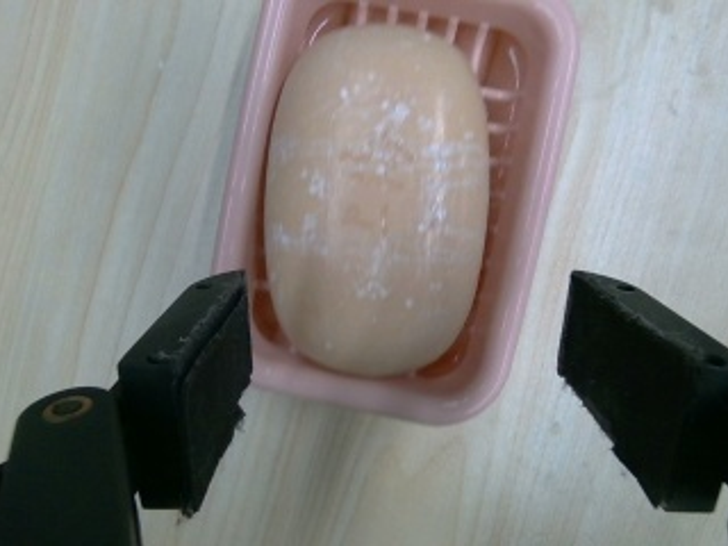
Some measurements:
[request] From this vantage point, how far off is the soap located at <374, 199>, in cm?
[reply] 12.0 cm
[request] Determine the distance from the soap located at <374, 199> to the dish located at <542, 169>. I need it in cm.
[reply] 4.7 cm
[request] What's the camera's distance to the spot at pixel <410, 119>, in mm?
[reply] 121 mm
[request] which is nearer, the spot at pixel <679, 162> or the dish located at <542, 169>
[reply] the dish located at <542, 169>
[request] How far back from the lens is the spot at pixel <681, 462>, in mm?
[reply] 70 mm
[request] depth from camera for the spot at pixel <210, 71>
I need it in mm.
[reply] 162 mm
